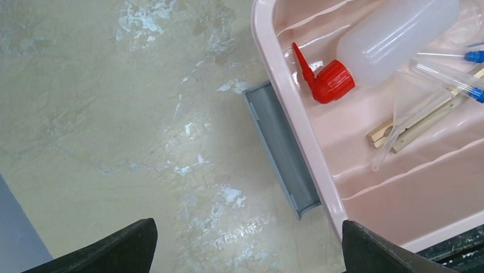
To centre the bottle @ 392,35, which direction would be counterproductive to pan, left or right?
(1) left (2) right
-> 1
Looking at a transparency of this image from the side where it reads correctly, is the lid @ 332,83 to the left or right?
(1) left (2) right
-> 2
Is the strip of image to the left of the bottle @ 392,35 narrower than the strip to its right?
(1) no (2) yes
-> 1
After turning the picture upside down, would the bottle @ 392,35 end up nearer the bottom edge than the lid @ 332,83?
(1) no (2) yes
-> 2
